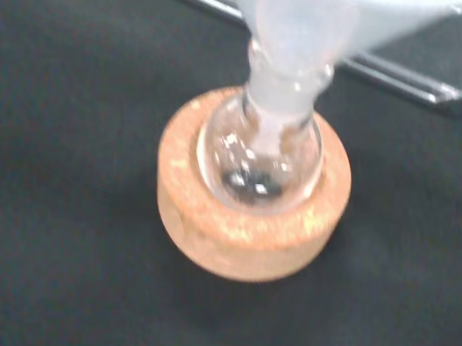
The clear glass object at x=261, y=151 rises 8.5 cm from the table.
